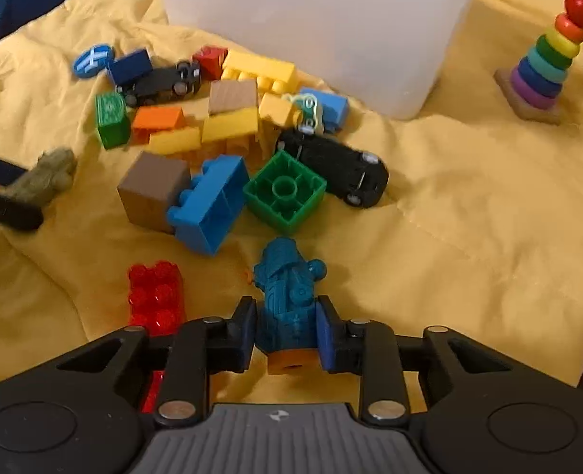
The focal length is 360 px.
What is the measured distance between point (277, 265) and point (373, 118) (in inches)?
5.16

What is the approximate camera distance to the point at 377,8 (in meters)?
0.161

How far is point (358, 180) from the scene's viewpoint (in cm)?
17.8

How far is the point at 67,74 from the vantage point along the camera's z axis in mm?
230

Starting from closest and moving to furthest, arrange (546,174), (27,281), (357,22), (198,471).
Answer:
1. (198,471)
2. (27,281)
3. (357,22)
4. (546,174)

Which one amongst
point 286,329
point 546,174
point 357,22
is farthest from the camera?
point 546,174

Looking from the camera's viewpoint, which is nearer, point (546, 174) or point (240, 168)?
point (240, 168)

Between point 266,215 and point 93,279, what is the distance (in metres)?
0.094

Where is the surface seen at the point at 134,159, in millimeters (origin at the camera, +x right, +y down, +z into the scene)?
(-95, -47, 198)

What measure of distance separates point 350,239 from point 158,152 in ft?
0.374

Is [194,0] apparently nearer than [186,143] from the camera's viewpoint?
No

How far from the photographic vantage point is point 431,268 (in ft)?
0.557

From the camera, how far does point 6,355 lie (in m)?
0.132

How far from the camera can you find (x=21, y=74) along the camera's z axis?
0.235 meters

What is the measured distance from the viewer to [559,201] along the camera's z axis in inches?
7.49

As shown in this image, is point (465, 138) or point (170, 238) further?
point (465, 138)

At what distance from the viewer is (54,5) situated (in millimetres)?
532

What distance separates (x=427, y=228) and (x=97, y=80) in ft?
0.822

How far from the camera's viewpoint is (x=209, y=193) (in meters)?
0.159

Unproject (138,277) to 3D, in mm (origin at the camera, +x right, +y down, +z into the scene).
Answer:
(-66, 18, 144)

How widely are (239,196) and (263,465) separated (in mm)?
142

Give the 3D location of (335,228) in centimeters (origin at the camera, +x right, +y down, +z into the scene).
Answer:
(2.2, -0.4, 18.0)

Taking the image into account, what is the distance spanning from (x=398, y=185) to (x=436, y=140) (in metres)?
0.050
